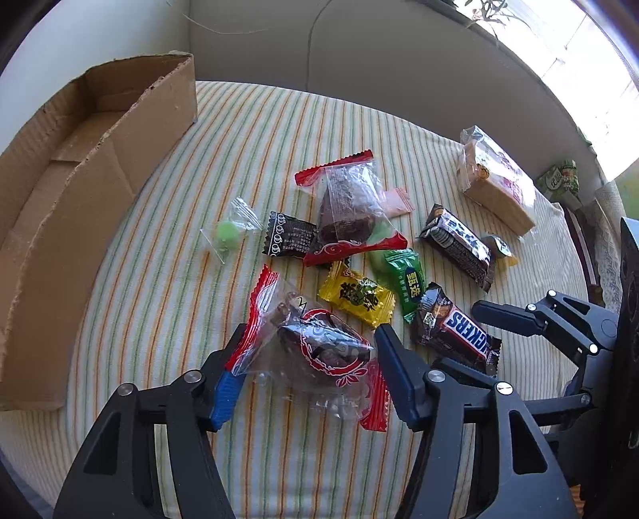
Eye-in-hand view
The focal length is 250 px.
The depth at the spot at column 371, row 193 is 12.3 centimetres.
The distance from the camera to the spot at column 406, row 167 is 19.8 centimetres.
The depth at the spot at column 440, row 95 is 43.9 centimetres.
Measured in 3D, the distance from the spot at column 406, row 167 to the spot at column 184, row 105 is 19.3 centimetres.
The estimated depth of the spot at column 324, row 420 from the camera is 11.0 centimetres.
Between the spot at column 120, row 155 and the spot at column 184, row 105, the more distant from the lens is the spot at column 184, row 105.
